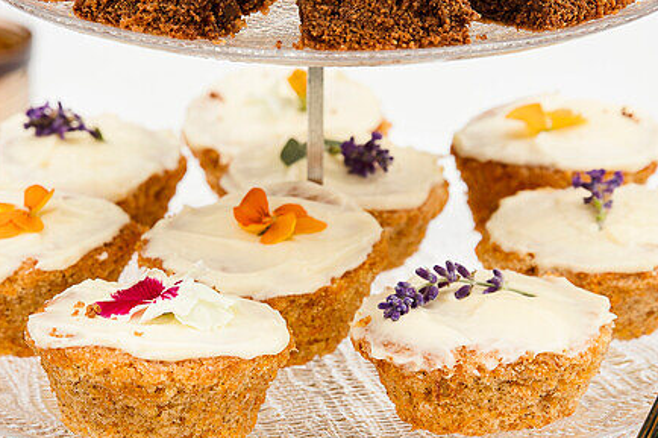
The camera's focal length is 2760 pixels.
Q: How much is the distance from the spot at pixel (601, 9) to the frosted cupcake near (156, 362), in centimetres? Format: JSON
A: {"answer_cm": 15.3}
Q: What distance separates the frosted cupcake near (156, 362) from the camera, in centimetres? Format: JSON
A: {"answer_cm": 74.5}
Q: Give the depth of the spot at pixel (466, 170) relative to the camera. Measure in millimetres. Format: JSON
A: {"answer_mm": 911}
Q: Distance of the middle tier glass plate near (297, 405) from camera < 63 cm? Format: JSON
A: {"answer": false}
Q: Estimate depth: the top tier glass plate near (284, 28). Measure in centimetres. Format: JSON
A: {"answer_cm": 74.4}
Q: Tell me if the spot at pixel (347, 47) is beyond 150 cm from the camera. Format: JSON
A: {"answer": false}
